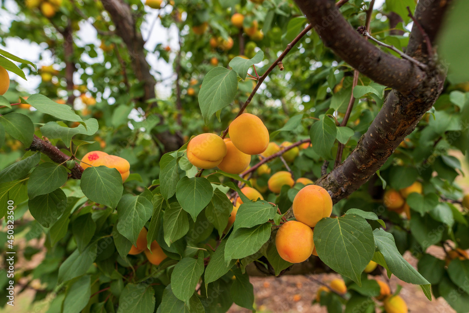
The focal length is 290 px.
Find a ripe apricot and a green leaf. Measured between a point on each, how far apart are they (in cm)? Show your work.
Ripe apricot: pixel (294, 241), depth ≈ 31.7 cm
Green leaf: pixel (345, 244), depth ≈ 29.9 cm
Difference across the image ≈ 4.8 cm
Depth difference = 31.7 − 29.9 = 1.8 cm
Distance = √(difference across the image² + depth difference²) = √(4.8² + 1.8²) = 5.1 cm
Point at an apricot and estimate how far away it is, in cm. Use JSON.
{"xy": [312, 205], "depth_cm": 33.3}
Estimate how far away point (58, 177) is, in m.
0.35
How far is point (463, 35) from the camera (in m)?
0.15
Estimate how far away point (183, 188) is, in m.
0.35
